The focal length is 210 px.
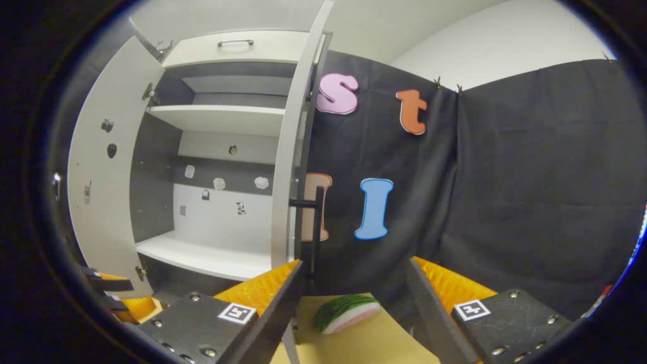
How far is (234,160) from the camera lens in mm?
692

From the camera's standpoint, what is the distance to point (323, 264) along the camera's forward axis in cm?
89.4

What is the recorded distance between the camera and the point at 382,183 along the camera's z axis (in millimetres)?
861

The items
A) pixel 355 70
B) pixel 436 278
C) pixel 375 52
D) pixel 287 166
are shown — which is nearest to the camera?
pixel 436 278

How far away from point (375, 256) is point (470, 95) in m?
1.135

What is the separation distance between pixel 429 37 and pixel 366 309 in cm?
240.5

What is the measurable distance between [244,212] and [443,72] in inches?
64.53

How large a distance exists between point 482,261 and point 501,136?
0.679 meters

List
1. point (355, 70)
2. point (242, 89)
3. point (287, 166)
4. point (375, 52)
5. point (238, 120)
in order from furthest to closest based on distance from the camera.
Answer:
point (375, 52)
point (355, 70)
point (242, 89)
point (238, 120)
point (287, 166)

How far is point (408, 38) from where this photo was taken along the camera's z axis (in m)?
1.376

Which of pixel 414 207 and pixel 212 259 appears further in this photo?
pixel 414 207

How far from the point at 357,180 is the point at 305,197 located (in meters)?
0.231

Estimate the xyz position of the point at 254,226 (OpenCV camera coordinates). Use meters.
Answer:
(-0.264, 0.185, 0.709)

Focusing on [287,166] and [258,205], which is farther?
[258,205]

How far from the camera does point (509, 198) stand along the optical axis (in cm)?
57.9

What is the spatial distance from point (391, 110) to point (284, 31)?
61.7cm

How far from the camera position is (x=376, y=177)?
0.858 meters

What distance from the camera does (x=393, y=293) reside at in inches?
38.16

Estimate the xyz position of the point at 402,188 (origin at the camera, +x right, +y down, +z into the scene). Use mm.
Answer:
(365, 34, 882)

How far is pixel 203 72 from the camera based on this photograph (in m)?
0.464

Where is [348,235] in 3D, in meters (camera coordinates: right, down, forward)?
(0.111, 0.276, 0.880)

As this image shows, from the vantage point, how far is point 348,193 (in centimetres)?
84.7
